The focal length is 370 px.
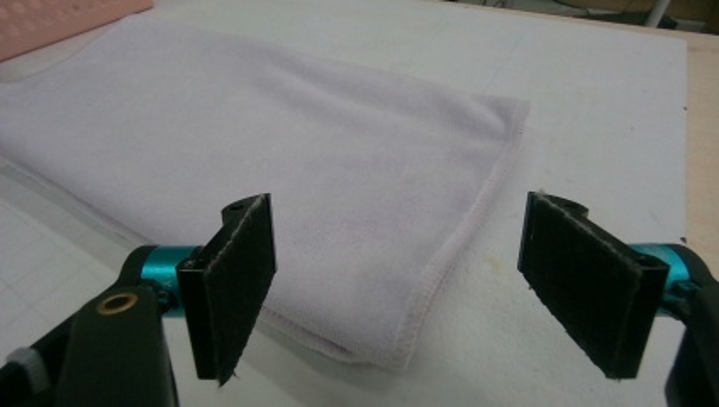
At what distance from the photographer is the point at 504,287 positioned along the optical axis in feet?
0.508

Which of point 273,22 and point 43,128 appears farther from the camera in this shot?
point 273,22

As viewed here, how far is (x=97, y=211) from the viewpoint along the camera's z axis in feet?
0.656

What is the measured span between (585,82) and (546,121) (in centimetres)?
6.8

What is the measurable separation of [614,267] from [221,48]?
14.28 inches

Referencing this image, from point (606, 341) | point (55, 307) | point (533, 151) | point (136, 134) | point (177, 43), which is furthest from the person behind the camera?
point (177, 43)

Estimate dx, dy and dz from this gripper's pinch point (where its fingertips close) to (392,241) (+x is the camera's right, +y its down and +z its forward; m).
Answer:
(0.007, 0.009, 0.063)

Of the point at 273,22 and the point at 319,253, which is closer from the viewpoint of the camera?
the point at 319,253

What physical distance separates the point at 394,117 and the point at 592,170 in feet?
0.400

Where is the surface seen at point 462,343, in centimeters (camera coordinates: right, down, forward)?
(3.9, 5.3, 13.9)

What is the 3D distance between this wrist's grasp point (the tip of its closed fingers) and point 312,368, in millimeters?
63

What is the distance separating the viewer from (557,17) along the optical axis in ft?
1.177

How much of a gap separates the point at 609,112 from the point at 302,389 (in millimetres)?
251

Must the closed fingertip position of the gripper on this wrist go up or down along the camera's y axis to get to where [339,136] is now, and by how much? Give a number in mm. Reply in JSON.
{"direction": "up", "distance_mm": 52}

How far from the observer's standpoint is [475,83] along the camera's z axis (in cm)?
27.6

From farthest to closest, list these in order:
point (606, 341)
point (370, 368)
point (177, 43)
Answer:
point (177, 43), point (370, 368), point (606, 341)

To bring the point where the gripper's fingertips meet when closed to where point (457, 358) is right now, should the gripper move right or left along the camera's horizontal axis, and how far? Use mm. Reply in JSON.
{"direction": "right", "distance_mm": 27}

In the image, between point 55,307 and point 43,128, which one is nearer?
point 55,307

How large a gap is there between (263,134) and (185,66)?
141 millimetres

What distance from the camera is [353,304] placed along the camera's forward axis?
0.153m

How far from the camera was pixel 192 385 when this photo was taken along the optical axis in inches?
5.22

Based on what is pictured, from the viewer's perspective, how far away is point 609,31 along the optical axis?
33.2cm

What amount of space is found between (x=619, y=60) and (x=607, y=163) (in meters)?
0.144

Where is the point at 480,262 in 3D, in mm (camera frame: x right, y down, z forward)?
(55, 26, 164)

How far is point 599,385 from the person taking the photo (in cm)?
12.6

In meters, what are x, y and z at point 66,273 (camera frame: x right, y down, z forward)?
(-0.136, 0.033, 0.171)

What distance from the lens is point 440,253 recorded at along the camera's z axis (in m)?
0.169
